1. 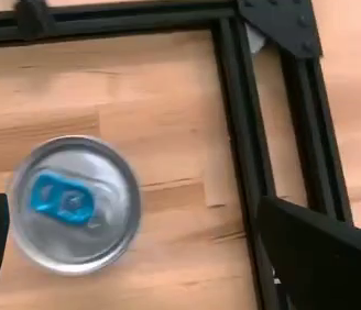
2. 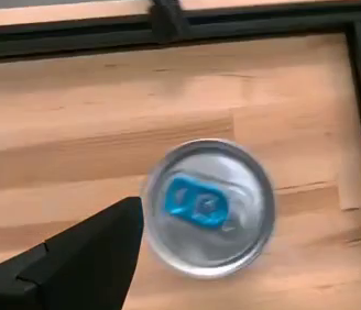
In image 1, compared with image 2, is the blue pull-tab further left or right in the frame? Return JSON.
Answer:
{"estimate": "left"}
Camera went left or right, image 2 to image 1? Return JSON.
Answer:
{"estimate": "right"}
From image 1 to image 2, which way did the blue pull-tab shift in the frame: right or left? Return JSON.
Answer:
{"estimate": "right"}
